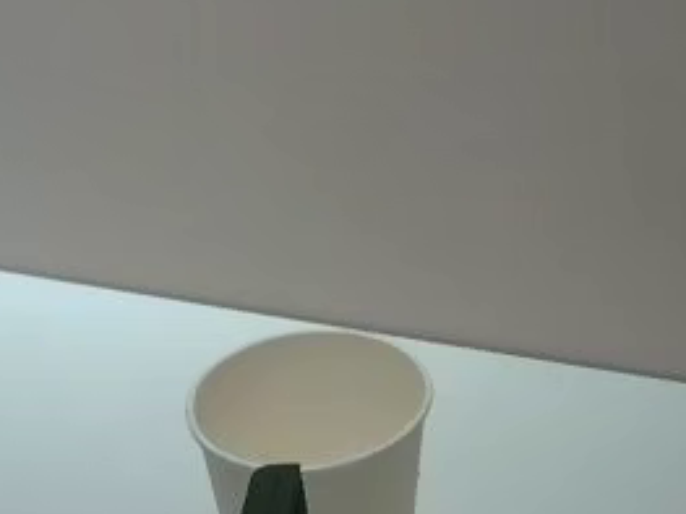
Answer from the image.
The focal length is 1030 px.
In camera coordinates, pixel (337, 173) has a depth of 59.1 centimetres.
Comparing pixel (116, 217) and pixel (483, 223), the smaller distance from the camera belongs to pixel (483, 223).
Pixel (627, 418) lies at a distance from pixel (632, 369) of about 4.1 centimetres.
